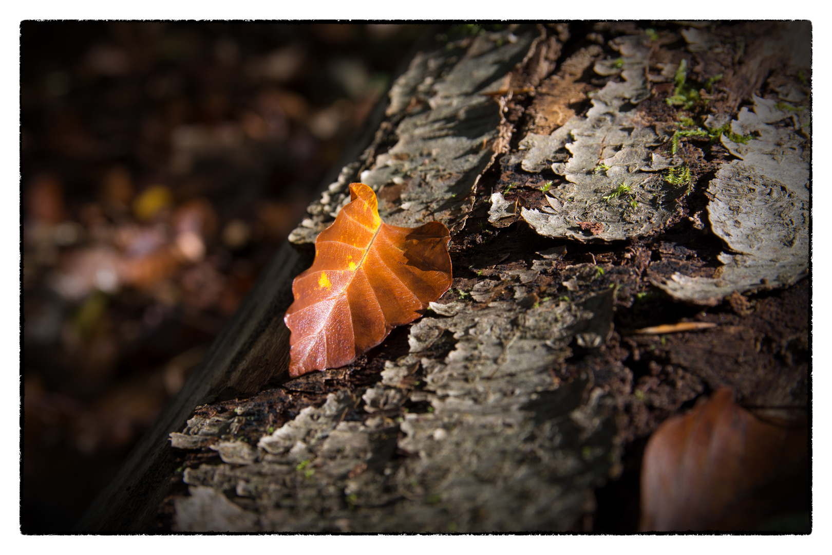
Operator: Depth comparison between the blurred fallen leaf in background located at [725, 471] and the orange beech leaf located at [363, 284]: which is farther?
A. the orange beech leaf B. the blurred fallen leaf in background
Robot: A
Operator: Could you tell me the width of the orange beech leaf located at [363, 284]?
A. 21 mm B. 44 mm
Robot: B
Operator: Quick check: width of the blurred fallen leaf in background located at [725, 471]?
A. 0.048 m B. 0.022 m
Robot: A
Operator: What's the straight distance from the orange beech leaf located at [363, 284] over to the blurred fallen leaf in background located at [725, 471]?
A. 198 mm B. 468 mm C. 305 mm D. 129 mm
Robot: D
